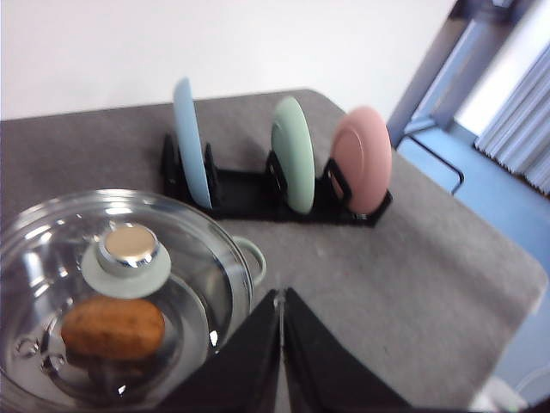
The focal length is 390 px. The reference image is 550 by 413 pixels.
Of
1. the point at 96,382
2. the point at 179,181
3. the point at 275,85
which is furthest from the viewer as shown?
the point at 275,85

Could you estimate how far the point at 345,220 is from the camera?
2.445 feet

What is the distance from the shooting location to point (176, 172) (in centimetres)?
62.6

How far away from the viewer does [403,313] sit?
0.636 metres

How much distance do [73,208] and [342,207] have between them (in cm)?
46.0

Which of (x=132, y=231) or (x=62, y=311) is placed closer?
(x=132, y=231)

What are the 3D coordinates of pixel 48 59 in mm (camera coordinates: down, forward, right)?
(-242, 649, -394)

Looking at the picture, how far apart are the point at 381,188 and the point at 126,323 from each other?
17.37 inches

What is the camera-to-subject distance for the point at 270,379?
81 millimetres

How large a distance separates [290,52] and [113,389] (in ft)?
2.992

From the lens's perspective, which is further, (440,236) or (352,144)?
(440,236)

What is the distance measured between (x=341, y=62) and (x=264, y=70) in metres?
0.343

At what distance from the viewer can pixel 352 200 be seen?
27.91 inches

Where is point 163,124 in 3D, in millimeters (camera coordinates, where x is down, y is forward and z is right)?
(-169, 812, -254)

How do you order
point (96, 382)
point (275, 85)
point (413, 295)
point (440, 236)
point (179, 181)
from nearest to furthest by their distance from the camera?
1. point (96, 382)
2. point (179, 181)
3. point (413, 295)
4. point (440, 236)
5. point (275, 85)

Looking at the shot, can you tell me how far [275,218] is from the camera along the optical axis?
0.693 meters

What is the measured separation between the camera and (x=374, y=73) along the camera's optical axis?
1460 millimetres

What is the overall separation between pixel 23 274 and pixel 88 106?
0.487 metres

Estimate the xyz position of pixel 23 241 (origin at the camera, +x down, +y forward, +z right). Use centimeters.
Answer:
(3.3, 36.4, -24.3)

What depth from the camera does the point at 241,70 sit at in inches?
38.50

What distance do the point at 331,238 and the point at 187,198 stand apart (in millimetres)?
268

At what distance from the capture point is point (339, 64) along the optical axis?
125.8 centimetres

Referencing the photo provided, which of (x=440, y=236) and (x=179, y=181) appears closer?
(x=179, y=181)
